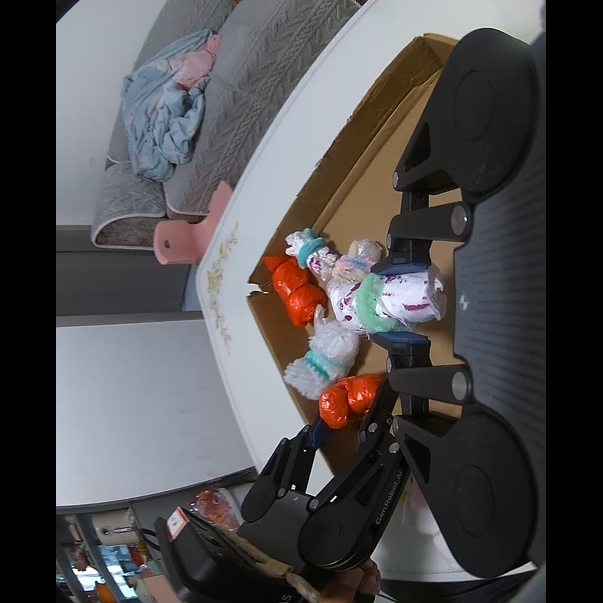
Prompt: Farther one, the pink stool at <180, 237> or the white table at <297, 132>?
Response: The pink stool

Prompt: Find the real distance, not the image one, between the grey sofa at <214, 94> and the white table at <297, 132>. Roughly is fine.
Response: 806 mm

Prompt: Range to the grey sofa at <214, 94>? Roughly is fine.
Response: 787 mm

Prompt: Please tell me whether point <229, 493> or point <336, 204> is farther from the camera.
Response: Point <229, 493>

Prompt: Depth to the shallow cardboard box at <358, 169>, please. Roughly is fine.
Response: 239 mm

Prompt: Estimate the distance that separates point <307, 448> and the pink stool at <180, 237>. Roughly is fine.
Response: 1076 mm

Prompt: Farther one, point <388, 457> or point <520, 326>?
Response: Point <388, 457>

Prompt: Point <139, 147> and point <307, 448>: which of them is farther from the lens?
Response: Point <139, 147>

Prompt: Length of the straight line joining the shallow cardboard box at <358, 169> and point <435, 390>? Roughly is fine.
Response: 228 mm

